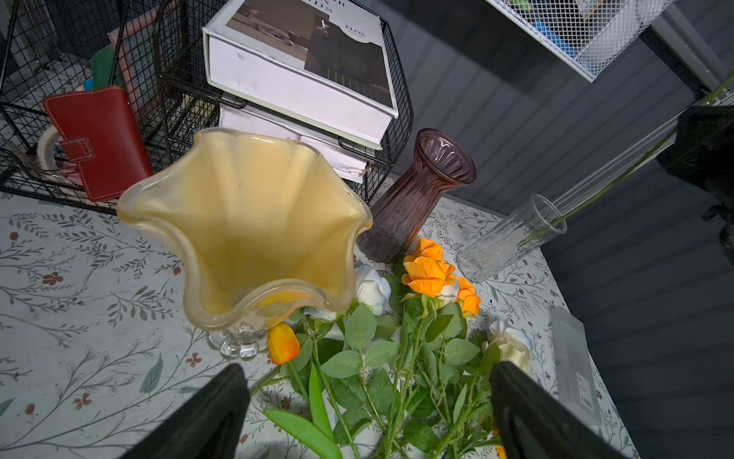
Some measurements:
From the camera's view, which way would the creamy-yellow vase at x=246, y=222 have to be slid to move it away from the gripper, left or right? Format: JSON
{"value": "left"}
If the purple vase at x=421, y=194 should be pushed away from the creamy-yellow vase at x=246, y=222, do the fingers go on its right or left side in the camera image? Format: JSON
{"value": "left"}
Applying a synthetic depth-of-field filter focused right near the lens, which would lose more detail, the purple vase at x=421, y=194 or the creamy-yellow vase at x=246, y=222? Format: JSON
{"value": "the purple vase"}
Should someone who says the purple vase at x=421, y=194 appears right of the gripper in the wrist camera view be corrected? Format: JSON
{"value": "no"}
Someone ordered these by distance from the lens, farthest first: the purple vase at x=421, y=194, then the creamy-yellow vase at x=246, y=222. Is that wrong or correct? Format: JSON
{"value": "correct"}
